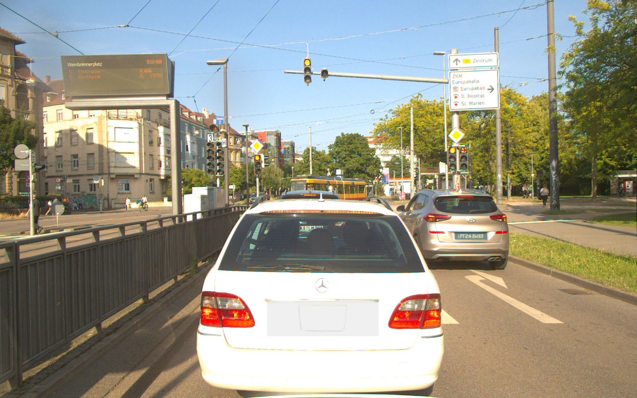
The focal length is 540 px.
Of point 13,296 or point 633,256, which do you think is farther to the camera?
point 633,256

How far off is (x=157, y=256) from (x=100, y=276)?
6.20 feet

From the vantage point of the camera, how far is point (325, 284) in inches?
131

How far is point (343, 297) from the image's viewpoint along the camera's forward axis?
3.36m

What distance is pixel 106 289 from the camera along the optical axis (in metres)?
5.17

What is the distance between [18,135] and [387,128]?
146 ft

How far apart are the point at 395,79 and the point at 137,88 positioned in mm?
12387

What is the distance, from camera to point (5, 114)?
41.4m

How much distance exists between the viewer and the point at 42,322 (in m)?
3.91

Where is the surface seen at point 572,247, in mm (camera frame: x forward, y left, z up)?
(12782, -5937, -1181)

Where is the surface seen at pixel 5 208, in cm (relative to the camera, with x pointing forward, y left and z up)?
(4602, 2737, -101)

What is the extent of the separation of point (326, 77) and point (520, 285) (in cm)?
1154

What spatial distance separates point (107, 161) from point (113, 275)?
73591mm

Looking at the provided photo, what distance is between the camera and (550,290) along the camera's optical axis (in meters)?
8.88

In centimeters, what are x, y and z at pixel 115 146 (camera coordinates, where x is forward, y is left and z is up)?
(7312, 2838, 641)

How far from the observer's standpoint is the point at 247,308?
3522mm

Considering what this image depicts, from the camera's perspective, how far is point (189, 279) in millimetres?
8174

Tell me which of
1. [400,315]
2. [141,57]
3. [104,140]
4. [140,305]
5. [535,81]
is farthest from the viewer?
[104,140]

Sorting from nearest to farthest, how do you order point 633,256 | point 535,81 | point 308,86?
point 633,256, point 308,86, point 535,81

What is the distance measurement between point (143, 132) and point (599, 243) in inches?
2791

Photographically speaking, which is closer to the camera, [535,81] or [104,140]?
[535,81]

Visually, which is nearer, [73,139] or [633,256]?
[633,256]

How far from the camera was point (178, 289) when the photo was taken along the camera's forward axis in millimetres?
7480
